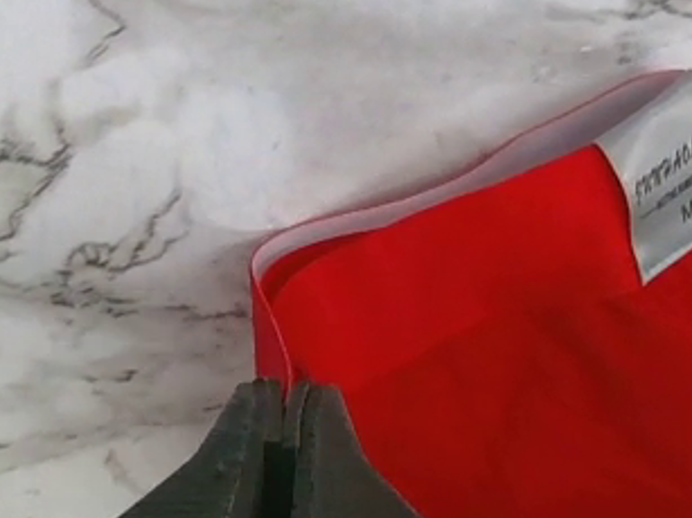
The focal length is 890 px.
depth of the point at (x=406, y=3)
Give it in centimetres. 18.3 centimetres.
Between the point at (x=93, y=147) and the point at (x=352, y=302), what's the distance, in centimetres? 6.4 centimetres.
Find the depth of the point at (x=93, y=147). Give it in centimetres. 17.8 centimetres.
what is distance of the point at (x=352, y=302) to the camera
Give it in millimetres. 194 millimetres.
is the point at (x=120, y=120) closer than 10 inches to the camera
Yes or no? Yes.
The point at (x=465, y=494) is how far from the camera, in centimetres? 21.8 centimetres.
